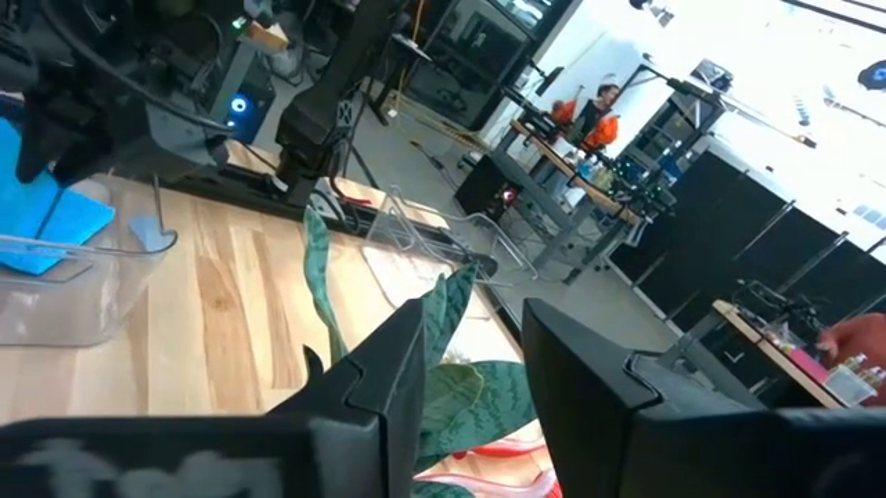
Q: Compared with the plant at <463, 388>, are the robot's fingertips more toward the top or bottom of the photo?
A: top
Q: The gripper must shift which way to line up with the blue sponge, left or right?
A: left
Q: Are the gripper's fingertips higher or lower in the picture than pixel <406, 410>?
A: higher
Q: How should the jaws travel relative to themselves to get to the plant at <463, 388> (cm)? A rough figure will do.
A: 0 centimeters to the left, 7 centimeters down, 7 centimeters forward
